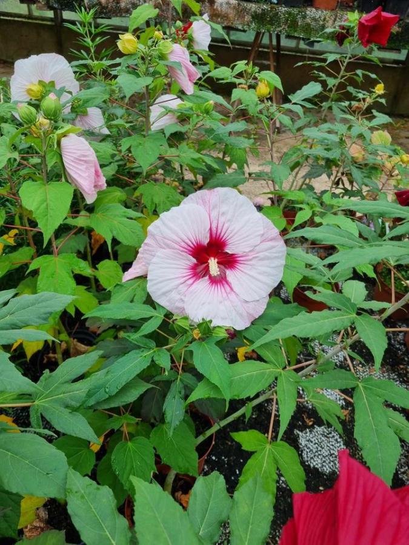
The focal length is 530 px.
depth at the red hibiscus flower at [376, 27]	1.267 m
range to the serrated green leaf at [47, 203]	0.746 m
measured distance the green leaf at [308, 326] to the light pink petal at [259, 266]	0.134 m
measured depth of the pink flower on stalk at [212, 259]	0.705 m
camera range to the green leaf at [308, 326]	0.587 m
